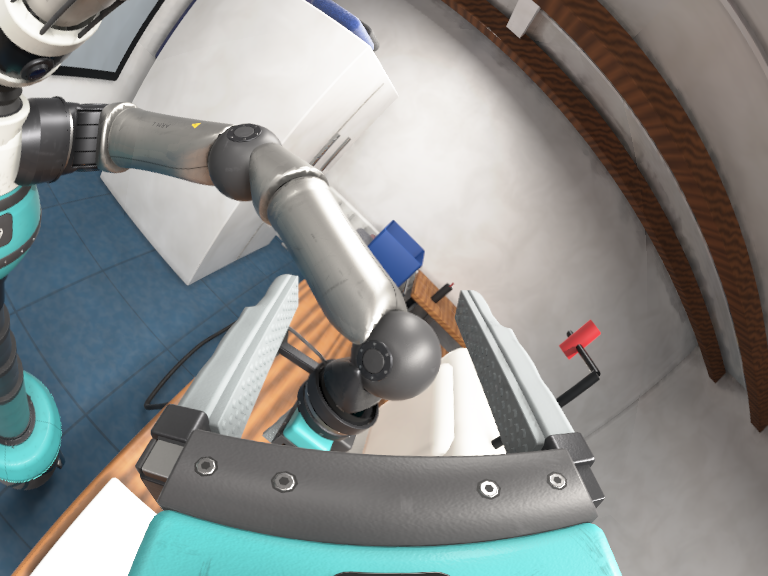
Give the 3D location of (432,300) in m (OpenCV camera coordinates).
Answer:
(0.389, 0.100, 2.667)

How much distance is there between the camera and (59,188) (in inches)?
53.66

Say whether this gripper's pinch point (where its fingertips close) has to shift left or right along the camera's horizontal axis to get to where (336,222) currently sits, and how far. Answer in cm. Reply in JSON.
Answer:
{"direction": "left", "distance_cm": 3.7}

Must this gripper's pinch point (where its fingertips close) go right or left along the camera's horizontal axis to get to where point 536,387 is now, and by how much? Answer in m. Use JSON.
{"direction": "right", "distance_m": 0.051}

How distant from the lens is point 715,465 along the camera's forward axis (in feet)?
5.54

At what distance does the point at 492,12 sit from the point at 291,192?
2.37 metres

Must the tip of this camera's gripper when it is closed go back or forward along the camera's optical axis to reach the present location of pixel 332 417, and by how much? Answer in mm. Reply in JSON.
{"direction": "forward", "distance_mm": 75}

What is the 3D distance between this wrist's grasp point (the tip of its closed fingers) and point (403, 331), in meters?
0.07

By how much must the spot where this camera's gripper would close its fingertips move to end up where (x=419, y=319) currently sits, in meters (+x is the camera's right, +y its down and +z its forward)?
(0.029, 0.018, 0.077)

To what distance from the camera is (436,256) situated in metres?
2.98

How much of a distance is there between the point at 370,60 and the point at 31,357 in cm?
208.8

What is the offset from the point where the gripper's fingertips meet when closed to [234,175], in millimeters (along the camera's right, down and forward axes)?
(-150, -120, 138)

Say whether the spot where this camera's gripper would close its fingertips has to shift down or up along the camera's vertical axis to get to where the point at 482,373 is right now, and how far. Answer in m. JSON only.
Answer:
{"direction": "down", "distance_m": 0.028}

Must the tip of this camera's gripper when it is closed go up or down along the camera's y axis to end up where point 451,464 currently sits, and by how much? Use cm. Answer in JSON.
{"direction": "down", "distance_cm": 2.9}

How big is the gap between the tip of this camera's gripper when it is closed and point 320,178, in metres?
0.20

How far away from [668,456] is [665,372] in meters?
1.11

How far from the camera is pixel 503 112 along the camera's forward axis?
2.45 metres

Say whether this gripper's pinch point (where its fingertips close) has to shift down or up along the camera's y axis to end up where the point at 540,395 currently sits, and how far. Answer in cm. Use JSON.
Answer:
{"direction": "down", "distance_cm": 2.8}

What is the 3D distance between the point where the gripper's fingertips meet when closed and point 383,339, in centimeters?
6.5

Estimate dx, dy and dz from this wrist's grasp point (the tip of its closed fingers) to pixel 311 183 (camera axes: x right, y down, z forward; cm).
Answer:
(-6.4, -10.1, 12.4)
